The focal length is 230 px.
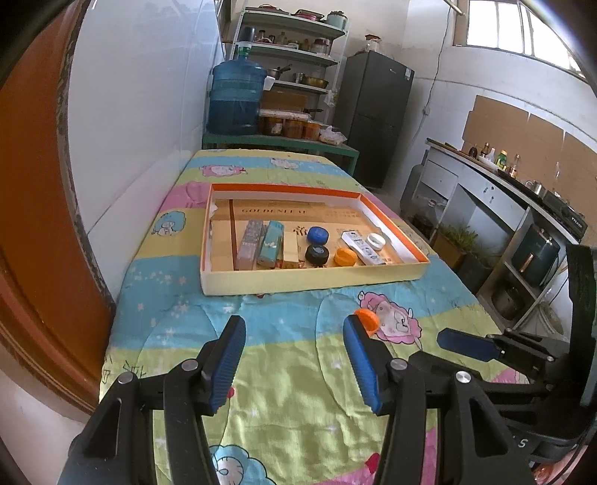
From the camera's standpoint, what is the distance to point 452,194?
1.148 meters

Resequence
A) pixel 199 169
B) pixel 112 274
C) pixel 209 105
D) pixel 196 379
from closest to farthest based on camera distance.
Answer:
pixel 196 379
pixel 112 274
pixel 199 169
pixel 209 105

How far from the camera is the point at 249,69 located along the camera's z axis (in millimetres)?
754

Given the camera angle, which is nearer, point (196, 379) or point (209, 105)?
point (196, 379)

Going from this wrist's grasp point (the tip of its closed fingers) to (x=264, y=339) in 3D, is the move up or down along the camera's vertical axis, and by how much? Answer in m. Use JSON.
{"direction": "down", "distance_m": 0.035}

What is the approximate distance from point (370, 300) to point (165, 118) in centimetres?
45.8

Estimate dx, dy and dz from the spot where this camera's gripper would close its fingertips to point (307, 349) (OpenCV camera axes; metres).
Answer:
(0.011, 0.044, 0.063)

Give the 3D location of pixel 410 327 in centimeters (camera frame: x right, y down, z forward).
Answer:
(13.2, 7.6, 23.2)

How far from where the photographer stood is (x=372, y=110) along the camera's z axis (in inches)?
68.08

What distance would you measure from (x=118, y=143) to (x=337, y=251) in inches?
12.11

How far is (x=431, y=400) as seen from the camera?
60 mm

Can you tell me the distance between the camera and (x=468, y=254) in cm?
108.2

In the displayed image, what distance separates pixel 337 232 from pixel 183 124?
48.5 centimetres

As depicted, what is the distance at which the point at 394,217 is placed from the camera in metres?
0.479

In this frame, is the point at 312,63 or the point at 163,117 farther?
the point at 312,63

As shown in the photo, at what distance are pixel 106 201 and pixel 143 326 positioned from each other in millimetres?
132

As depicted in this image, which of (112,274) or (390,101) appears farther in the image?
(390,101)

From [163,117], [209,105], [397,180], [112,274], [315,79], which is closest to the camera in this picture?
[112,274]

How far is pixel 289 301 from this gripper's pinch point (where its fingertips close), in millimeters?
103

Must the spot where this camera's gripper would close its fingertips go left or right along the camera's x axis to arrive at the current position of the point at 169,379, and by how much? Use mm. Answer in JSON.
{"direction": "left", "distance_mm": 44}

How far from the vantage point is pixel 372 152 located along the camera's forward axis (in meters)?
2.032

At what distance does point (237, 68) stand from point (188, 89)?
0.497 m

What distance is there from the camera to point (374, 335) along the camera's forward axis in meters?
0.217

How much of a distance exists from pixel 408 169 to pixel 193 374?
2.521 meters

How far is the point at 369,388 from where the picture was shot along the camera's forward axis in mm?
73

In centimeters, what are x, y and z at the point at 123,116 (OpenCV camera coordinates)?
(-19.4, -16.3, 16.3)

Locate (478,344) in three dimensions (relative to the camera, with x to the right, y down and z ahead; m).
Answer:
(0.144, 0.066, 0.128)
